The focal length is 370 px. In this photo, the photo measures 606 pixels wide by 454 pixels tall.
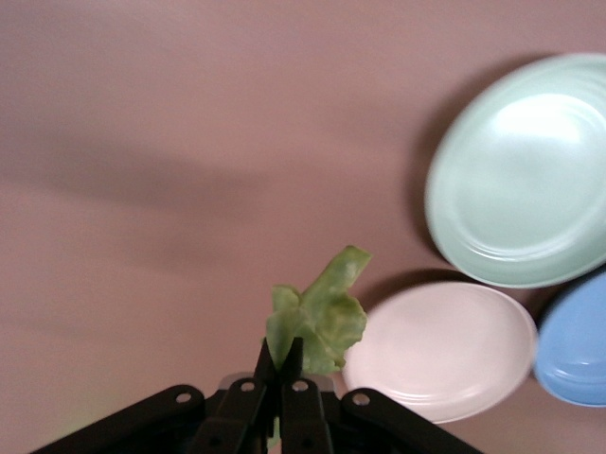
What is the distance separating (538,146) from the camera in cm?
30.6

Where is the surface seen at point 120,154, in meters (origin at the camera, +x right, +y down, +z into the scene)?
(-0.157, -0.065, 0.309)

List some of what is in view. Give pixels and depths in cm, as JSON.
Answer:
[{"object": "beige plate", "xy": [440, 351], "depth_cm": 40.0}]

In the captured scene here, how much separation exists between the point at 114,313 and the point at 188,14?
0.966 feet

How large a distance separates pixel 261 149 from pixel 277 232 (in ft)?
0.256

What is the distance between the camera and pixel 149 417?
100mm

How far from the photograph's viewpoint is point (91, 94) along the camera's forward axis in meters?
0.288

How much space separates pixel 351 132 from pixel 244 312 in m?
0.211

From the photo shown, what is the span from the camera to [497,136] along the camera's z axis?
0.985ft

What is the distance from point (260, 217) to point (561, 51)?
0.274m

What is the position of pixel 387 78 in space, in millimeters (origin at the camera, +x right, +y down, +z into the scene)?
(64, -120, 286)

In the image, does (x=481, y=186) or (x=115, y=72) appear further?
(x=481, y=186)

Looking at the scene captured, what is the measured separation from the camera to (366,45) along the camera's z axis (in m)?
0.276

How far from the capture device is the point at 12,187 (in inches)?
12.64

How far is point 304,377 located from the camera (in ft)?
0.434

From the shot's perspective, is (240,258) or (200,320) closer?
(240,258)

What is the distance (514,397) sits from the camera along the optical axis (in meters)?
0.442

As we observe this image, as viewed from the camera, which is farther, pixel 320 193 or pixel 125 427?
pixel 320 193
